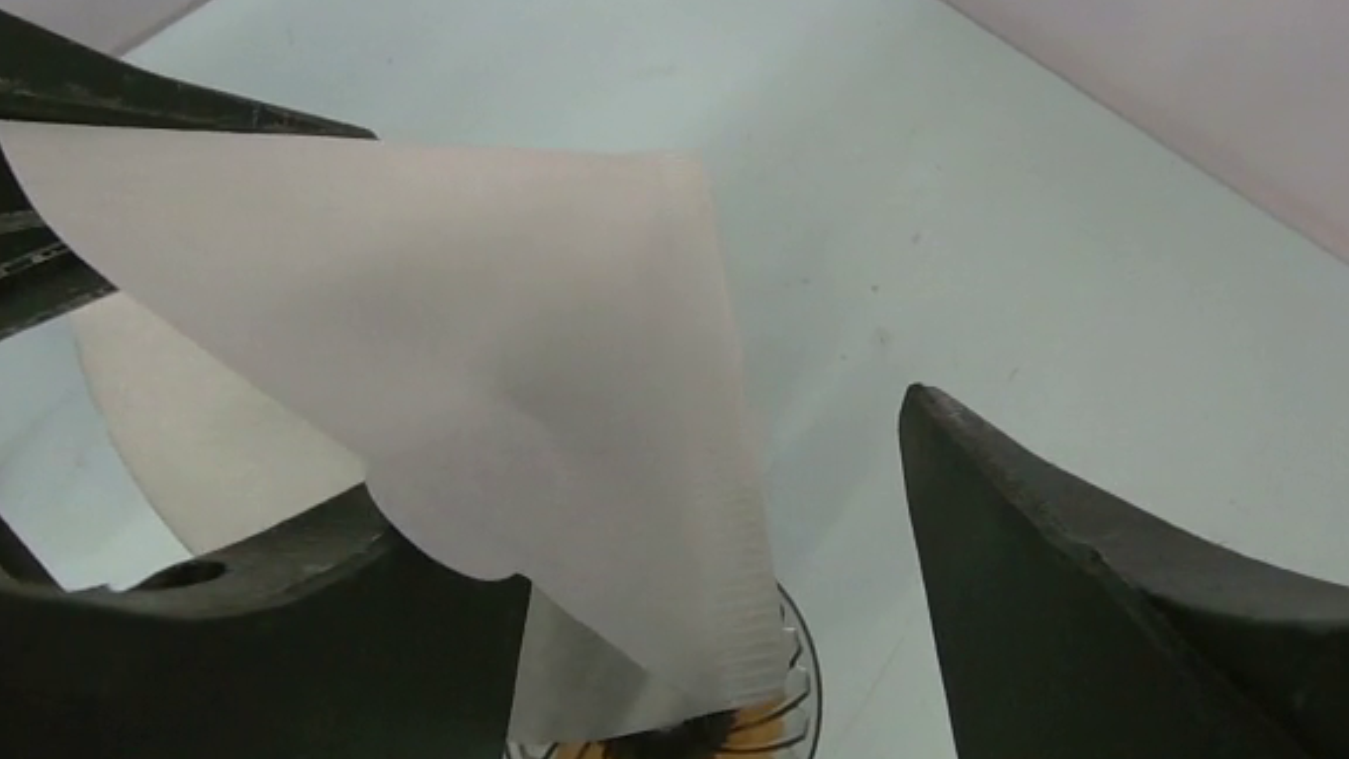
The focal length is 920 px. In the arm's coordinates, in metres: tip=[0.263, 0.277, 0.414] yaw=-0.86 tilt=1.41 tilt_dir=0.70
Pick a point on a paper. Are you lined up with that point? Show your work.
Paper: at (500, 322)
Going straight down, the gripper lands at: (695, 697)
Gap right in the image ≈ -0.032 m
Gap up in the image ≈ 0.001 m
Image right, in the arm's axes = (cos(yaw), sin(yaw)) = (cos(-0.86), sin(-0.86)) = (0.652, -0.758)
Image up, in the arm's axes = (-sin(yaw), cos(yaw)) = (0.758, 0.652)
Move = gap right × image right + gap up × image up = -0.032 × (0.652, -0.758) + 0.001 × (0.758, 0.652) = (-0.020, 0.025) m
Target = tip + move = (0.263, 0.277) + (-0.020, 0.025) = (0.243, 0.302) m
Length of the move = √((-0.020)² + 0.025²) = 0.032 m
Lined up (within 0.02 m)? 0.032 ≥ 0.02, so no
